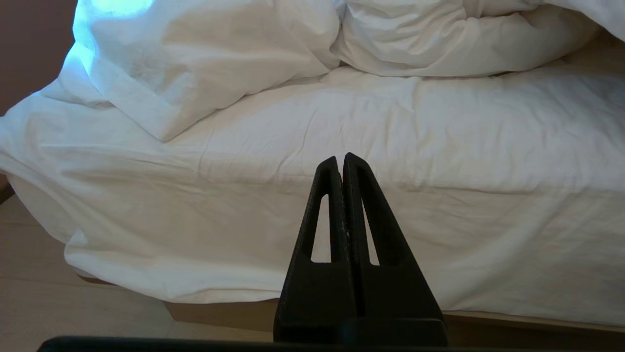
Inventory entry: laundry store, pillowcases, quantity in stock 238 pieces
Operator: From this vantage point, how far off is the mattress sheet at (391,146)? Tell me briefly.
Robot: Its depth is about 40.7 cm.
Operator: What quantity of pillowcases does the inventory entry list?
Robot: The entry lists 238 pieces.
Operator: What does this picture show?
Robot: A black two-fingered gripper points toward a bed with a white sheet and rumpled white bedding on it.
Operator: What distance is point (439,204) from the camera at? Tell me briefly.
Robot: I'd say 40.0 cm.
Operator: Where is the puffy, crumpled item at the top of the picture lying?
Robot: On the bed
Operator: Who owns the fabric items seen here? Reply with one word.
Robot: Unknown
